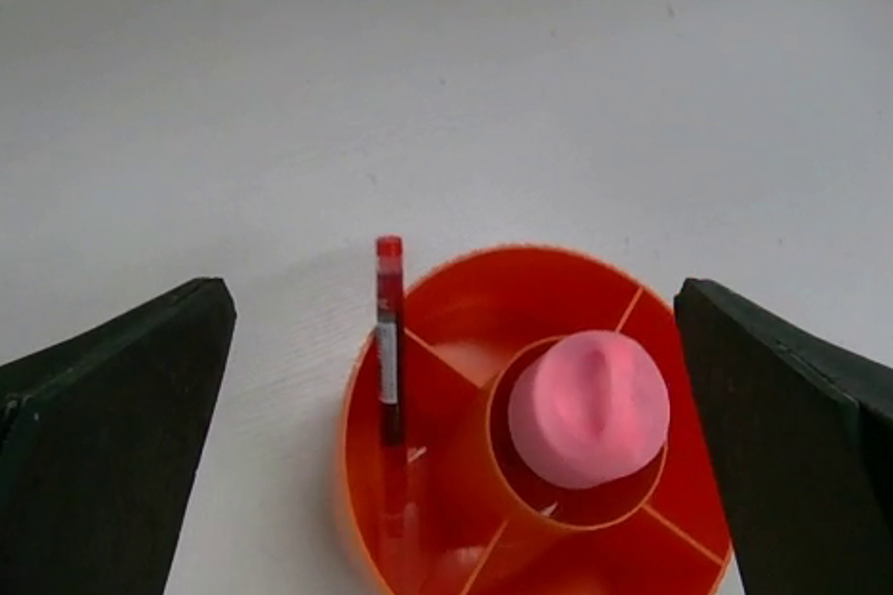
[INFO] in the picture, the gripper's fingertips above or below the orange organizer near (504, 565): above
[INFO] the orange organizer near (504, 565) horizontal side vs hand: right
